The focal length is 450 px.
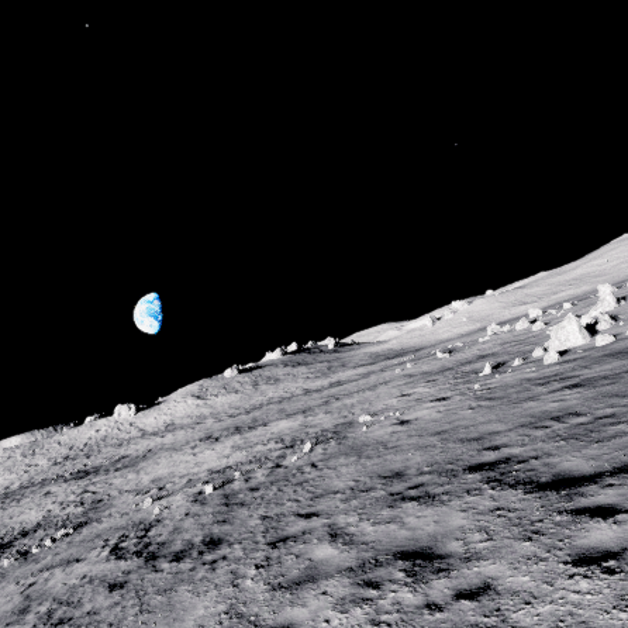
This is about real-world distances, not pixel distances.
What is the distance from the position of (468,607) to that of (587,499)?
7.98ft

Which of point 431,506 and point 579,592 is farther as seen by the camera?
point 431,506

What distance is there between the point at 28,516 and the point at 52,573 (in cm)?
1922

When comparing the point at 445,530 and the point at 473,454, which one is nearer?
the point at 445,530

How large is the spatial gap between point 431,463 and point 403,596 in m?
4.98

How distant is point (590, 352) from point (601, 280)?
68.7 m

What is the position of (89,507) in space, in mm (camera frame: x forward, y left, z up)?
(25450, 11724, -10375)

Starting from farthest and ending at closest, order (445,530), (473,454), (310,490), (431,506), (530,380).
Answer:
(530,380) → (310,490) → (473,454) → (431,506) → (445,530)

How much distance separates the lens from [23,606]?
36.0 feet

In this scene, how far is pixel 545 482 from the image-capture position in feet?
21.7

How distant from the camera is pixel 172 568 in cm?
947

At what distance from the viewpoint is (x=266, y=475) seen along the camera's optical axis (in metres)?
15.7

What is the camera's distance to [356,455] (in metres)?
13.5

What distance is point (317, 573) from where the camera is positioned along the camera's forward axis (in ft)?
21.5

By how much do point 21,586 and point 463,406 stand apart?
1376cm

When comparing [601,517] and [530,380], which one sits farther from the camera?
[530,380]

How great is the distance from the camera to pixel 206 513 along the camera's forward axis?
13344 mm

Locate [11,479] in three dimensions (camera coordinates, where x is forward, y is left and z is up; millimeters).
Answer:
(62132, 37902, -21273)

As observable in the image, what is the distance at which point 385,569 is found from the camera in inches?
232

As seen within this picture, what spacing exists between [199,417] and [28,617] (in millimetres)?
58186

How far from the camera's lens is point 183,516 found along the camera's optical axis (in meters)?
14.1

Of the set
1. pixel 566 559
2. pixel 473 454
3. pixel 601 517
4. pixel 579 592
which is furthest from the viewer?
pixel 473 454

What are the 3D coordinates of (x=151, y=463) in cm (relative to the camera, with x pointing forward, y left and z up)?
(3443, 1160, -1105)
